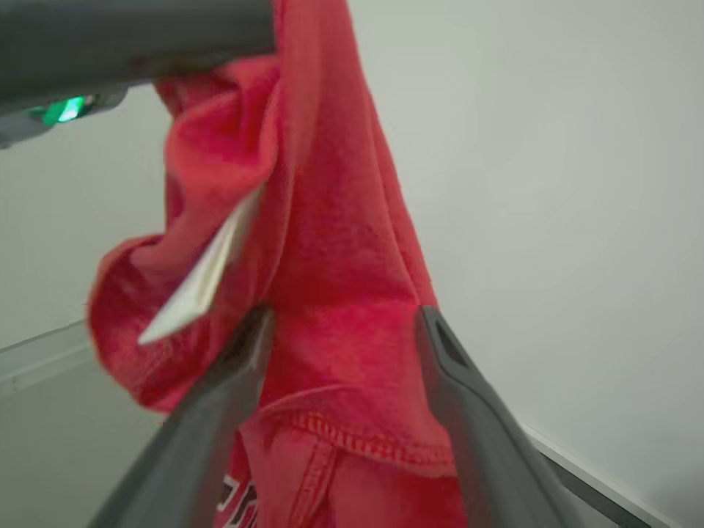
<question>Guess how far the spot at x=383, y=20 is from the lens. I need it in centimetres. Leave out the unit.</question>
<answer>64.5</answer>
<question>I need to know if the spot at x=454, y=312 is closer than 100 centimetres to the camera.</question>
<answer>Yep</answer>
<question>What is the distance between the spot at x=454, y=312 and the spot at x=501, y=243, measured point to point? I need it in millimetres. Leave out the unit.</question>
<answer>172</answer>
